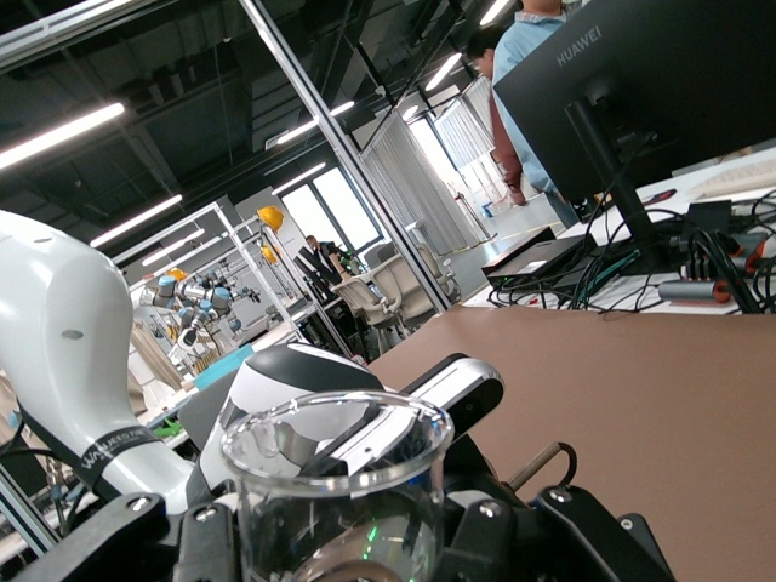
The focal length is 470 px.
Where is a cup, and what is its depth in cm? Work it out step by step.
Location: (341, 528)
Edge pixels: (238, 486), (441, 486)
Apparent size = 441 - 238 = 203 px
Actual size ≈ 4.5 cm
Depth = focal length · actual size / apparent size = 470 · 4.5 / 203 = 10.4 cm
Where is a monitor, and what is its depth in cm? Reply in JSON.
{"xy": [643, 90], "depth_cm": 75.7}
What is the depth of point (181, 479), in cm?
32.8
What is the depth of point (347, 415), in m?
0.135
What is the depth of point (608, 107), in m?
0.824
